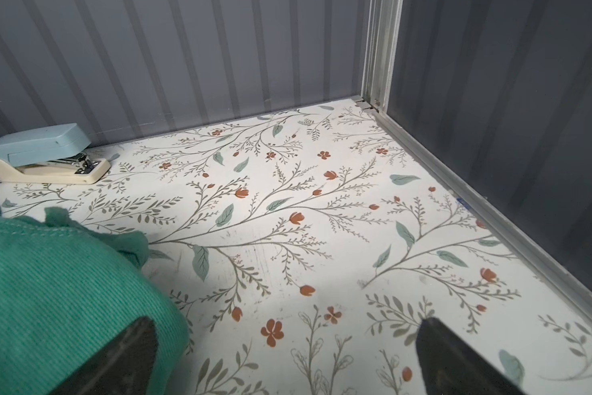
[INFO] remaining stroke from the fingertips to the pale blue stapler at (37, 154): 24.1 cm
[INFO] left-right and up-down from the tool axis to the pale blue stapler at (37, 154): 31.0 cm to the left and 3.6 cm down
